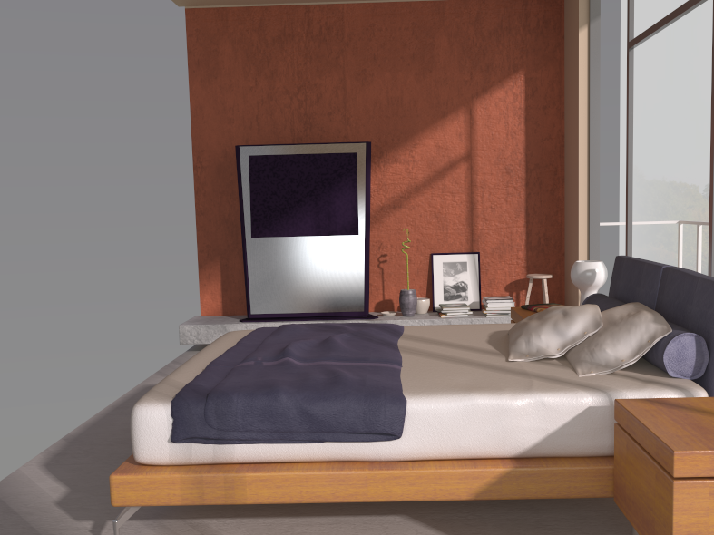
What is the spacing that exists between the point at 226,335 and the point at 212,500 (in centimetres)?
173

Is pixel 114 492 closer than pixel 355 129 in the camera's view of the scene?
Yes

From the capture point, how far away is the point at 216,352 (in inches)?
161

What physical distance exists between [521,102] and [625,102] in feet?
59.1

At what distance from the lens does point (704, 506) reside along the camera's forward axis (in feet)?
7.43

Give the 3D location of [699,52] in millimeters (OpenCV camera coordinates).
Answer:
(9559, -6018, 22425)

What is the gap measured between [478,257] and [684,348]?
447 centimetres

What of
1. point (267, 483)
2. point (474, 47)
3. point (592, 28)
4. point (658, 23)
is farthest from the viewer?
point (474, 47)

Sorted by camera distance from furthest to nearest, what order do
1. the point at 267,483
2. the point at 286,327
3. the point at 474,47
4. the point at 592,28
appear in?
1. the point at 474,47
2. the point at 592,28
3. the point at 286,327
4. the point at 267,483

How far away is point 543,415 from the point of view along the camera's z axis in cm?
299

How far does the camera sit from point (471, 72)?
748 centimetres

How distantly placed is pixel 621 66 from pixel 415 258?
61.7 ft

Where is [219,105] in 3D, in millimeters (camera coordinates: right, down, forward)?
(-1287, -1511, 7617)

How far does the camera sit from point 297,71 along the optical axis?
7.56 m

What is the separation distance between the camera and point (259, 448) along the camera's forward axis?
305 centimetres

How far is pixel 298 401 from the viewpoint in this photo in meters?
3.00

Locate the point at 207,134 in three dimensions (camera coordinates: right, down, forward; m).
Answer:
(-1.40, -1.25, 7.64)

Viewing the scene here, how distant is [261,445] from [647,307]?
1.83 m

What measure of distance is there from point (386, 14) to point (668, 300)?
4.68m

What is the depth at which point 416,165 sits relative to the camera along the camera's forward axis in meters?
7.57

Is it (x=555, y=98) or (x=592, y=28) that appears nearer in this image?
(x=592, y=28)

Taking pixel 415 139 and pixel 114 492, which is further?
pixel 415 139

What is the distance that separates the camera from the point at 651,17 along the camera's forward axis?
23255 millimetres
